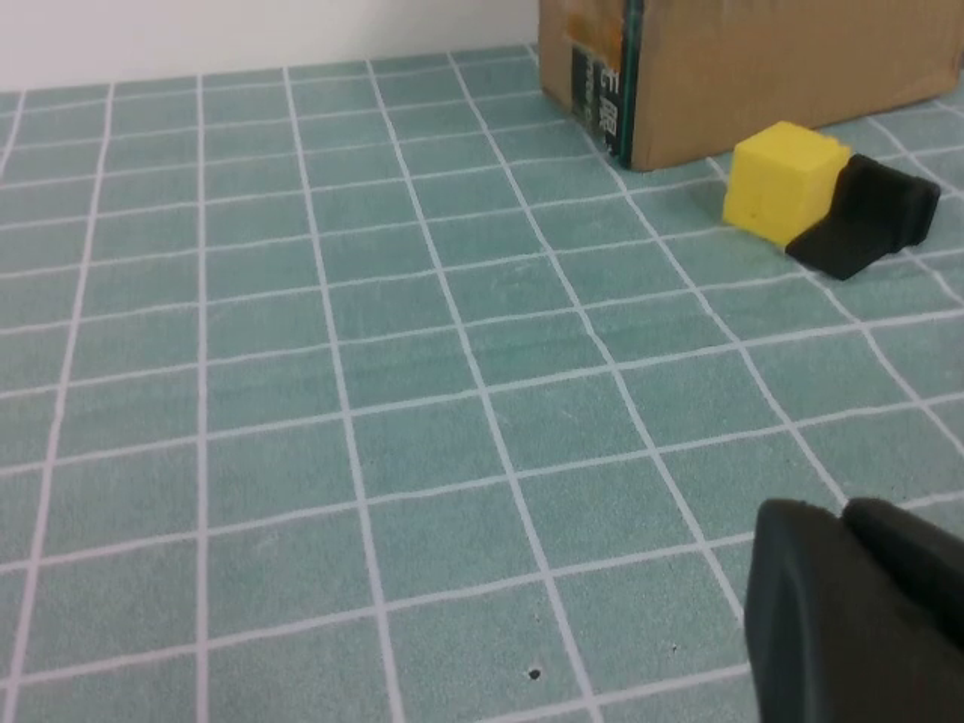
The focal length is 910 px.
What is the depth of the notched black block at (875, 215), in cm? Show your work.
True size ≈ 5.0 cm
Edge pixels: (832, 276), (905, 174)
Apparent size = √((905 - 832)² + (276 - 174)²) = 125 px
Depth = focal length × true size / apparent size = 910 × 5.0 / 125 = 36.4 cm
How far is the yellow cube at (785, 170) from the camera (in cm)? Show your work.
True size ≈ 4.9 cm
Edge pixels: (760, 235), (802, 128)
Apparent size = √((802 - 760)² + (235 - 128)²) = 115 px
Depth = focal length × true size / apparent size = 910 × 4.9 / 115 = 38.8 cm
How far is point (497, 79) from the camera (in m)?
0.56
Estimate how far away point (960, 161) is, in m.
0.45
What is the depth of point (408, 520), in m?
0.29
